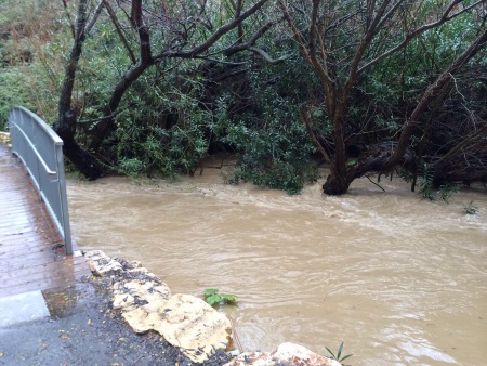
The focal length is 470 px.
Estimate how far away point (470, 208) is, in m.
8.930
